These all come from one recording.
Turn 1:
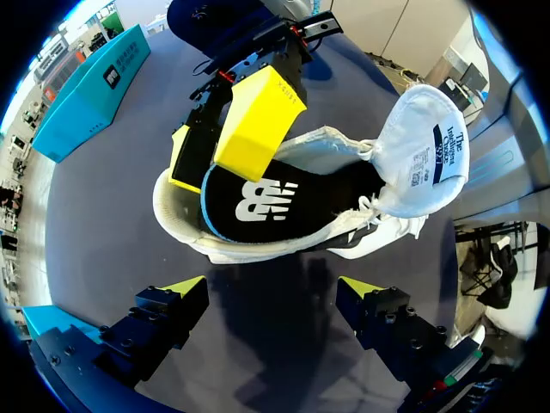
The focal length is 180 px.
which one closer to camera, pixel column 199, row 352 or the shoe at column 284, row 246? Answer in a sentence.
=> Measured from the camera, the closer of pixel column 199, row 352 and the shoe at column 284, row 246 is the shoe at column 284, row 246.
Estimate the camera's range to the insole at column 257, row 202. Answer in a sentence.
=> The depth of the insole at column 257, row 202 is 0.12 meters.
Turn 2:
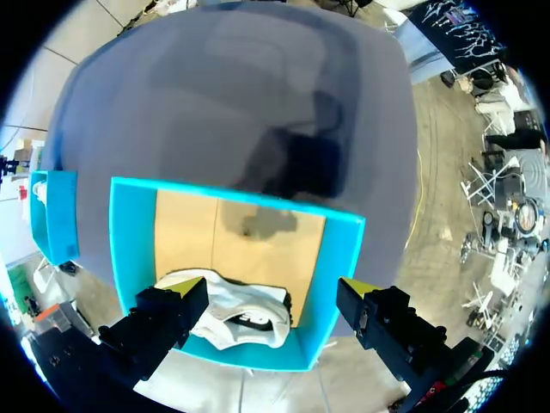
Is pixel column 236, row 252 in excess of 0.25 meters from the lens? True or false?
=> true
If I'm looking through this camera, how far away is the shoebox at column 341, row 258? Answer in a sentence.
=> In camera coordinates, the shoebox at column 341, row 258 has a depth of 0.25 meters.
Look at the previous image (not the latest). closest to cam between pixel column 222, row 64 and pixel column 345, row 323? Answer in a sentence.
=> Between pixel column 222, row 64 and pixel column 345, row 323, the one closer to the camera is pixel column 222, row 64.
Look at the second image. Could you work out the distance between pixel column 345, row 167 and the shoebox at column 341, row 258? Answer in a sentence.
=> The shoebox at column 341, row 258 lies at a distance from pixel column 345, row 167 of about 0.19 meters.
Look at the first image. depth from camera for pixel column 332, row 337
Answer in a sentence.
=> From where the picture was taken, pixel column 332, row 337 is about 0.17 meters away.
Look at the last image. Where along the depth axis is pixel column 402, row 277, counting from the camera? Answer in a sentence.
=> The distance from the camera to pixel column 402, row 277 is 1.22 meters.
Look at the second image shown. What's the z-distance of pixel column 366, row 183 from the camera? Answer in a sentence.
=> The camera is separated from pixel column 366, row 183 by 0.35 meters.
